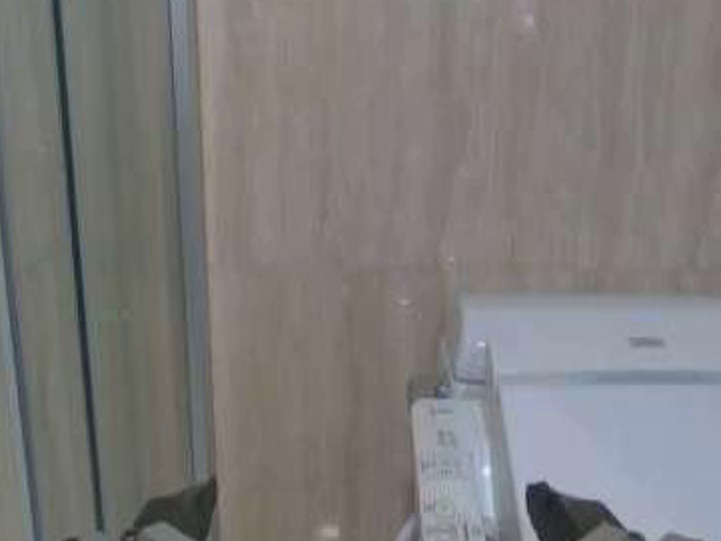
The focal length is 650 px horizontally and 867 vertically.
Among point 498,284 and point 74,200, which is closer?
point 74,200

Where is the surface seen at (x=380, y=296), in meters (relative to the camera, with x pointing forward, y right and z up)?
(1.044, 0.031, -0.032)

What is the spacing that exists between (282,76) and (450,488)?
52.4 cm

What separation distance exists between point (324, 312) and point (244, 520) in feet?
1.028

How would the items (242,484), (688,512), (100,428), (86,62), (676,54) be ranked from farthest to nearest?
(242,484), (676,54), (86,62), (100,428), (688,512)

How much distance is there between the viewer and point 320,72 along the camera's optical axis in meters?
0.977

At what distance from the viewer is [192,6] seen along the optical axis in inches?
37.39

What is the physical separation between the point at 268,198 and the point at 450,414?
1.292 ft

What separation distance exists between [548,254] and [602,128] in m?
0.163

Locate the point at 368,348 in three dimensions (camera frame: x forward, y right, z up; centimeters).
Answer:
(105.8, 1.2, -9.6)

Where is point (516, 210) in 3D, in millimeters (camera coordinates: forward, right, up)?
(1021, 242, 70)

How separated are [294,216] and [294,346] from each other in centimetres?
16.1

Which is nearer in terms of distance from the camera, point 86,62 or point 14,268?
point 14,268

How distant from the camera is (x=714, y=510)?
62.8cm

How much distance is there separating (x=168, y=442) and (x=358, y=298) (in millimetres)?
353

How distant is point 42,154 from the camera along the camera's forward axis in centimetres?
65.6

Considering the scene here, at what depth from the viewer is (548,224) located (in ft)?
3.362

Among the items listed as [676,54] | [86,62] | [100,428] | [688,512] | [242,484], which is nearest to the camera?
[688,512]

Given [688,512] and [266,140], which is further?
[266,140]

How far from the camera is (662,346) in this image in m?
0.782

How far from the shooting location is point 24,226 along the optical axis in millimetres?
650

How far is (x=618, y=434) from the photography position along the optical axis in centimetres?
68.7

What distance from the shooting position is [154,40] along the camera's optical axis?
0.931 meters
